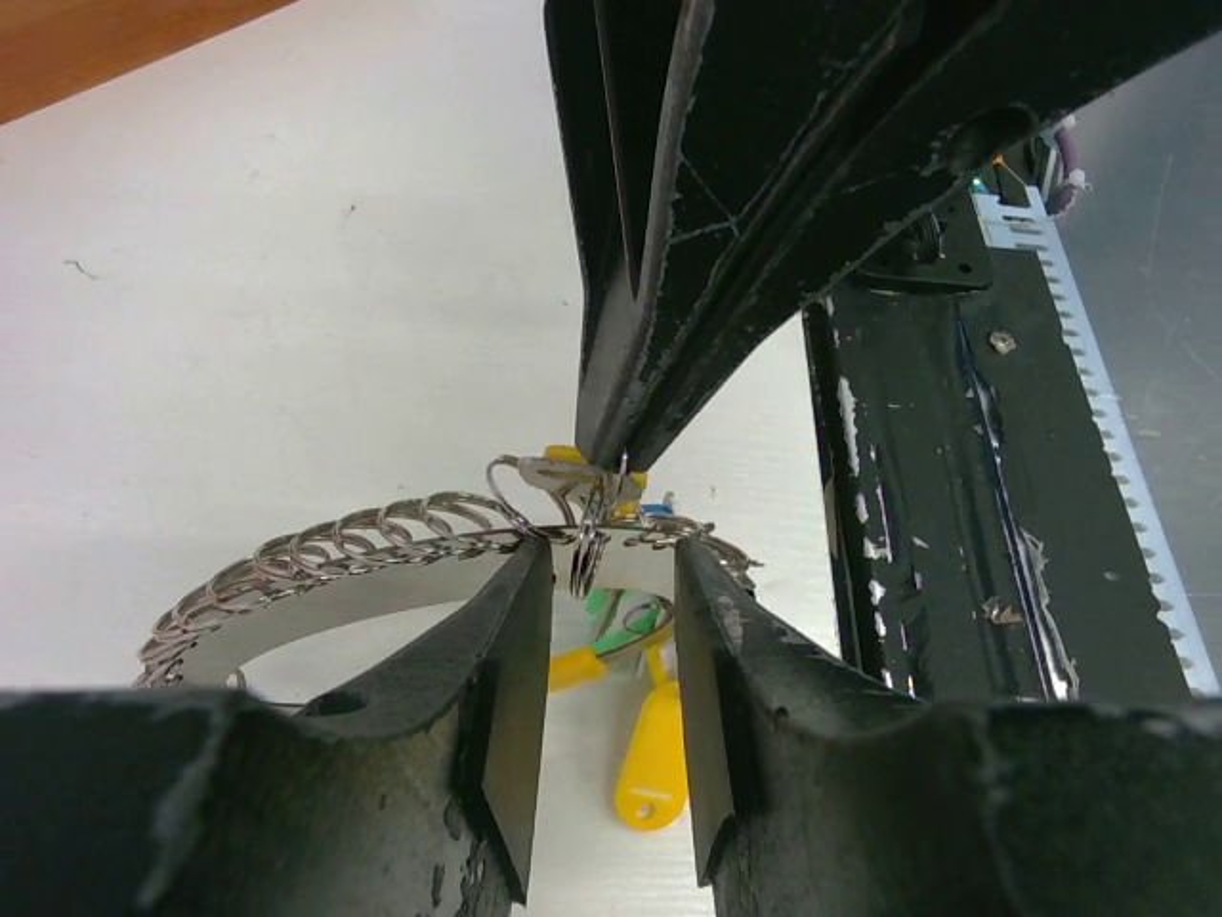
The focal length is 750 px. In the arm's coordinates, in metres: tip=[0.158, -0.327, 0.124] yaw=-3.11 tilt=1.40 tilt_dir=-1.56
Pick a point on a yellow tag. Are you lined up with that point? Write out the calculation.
Yellow tag: at (650, 755)
Going straight down, the gripper lands at: (610, 553)
Offset right in the image: about 0.016 m
Offset up in the image: about -0.025 m
Image right, in the arm's axes = (cos(yaw), sin(yaw)) = (cos(-3.11), sin(-3.11)) = (-1.000, -0.032)
Image up, in the arm's axes = (-sin(yaw), cos(yaw)) = (0.032, -1.000)
Move = offset right * image right + offset up * image up = 0.016 * (-1.000, -0.032) + (-0.025) * (0.032, -1.000) = (-0.017, 0.024) m
Goal = tip + move = (0.158, -0.327) + (-0.017, 0.024) = (0.141, -0.303) m
Length of the move = sqrt((-0.017)^2 + 0.024^2) = 0.029 m
Lined up (within 0.02 m)? 0.029 >= 0.02, so no
